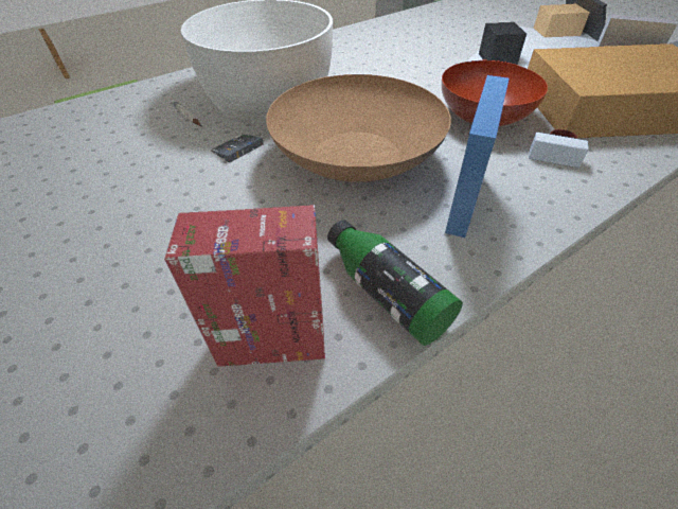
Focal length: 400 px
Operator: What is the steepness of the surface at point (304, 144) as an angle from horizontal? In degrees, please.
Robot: 35
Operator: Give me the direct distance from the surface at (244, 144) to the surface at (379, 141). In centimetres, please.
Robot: 20.0
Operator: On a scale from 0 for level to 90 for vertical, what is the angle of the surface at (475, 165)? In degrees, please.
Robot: 90
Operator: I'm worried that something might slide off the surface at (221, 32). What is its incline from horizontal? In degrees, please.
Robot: 85
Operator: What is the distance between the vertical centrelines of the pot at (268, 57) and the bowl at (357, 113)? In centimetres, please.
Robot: 23.8
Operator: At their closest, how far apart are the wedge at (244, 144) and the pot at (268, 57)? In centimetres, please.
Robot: 2.7
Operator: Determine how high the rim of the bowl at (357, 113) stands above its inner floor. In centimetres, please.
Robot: 6.3
